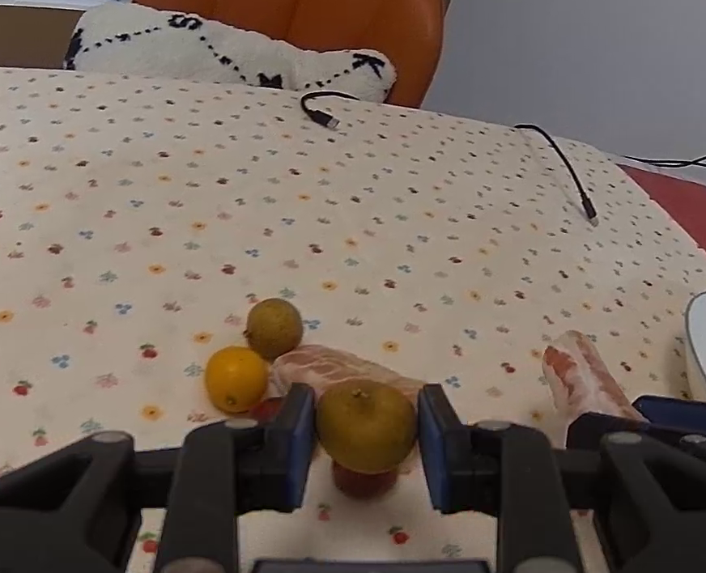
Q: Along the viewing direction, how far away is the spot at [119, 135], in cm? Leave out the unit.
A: 37.4
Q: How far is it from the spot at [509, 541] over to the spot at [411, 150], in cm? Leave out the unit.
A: 44.9
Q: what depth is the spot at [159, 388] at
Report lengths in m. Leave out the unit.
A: 0.230
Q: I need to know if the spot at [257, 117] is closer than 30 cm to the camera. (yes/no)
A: No.
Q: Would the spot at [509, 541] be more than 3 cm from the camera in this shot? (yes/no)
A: Yes.
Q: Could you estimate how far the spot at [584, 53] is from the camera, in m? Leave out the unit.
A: 1.265
